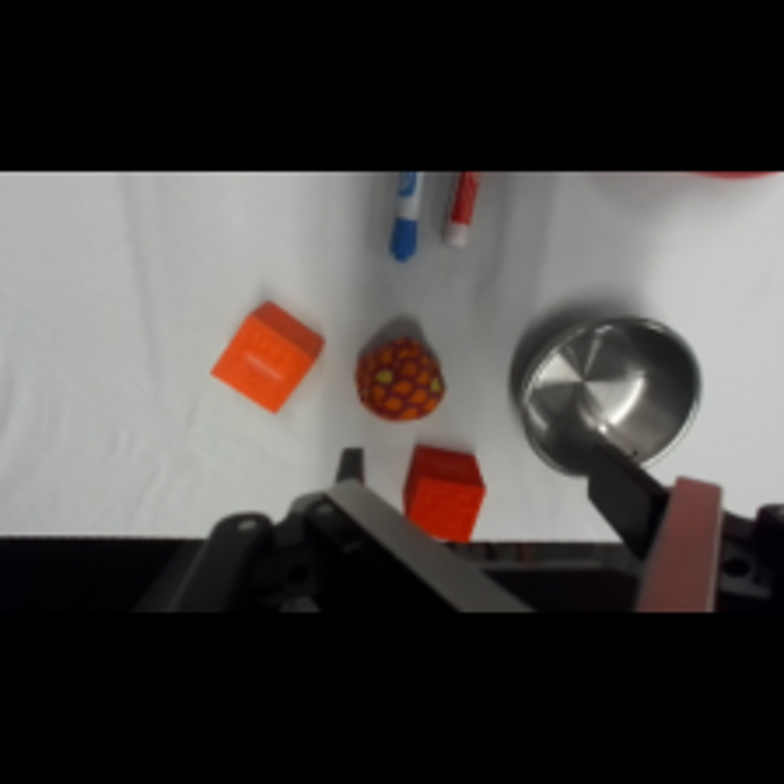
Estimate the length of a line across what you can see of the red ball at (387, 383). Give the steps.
Actual size ≈ 6.4 cm
Endpoints: (359, 398), (434, 361)
Size in pixels = sqrt((434 - 359)^2 + (398 - 361)^2) = 84 px
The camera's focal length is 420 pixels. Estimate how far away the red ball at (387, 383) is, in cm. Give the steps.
Distance from the camera = focal length * actual size / size in pixels = 420 * 6.4 / 84 = 32.0 cm
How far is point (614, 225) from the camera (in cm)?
32.2
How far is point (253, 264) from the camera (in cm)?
32.8
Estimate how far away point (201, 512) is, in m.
0.412
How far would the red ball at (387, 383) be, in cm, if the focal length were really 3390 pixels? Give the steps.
Distance from the camera = focal length * actual size / size in pixels = 3390 * 6.4 / 84 = 258.3 cm
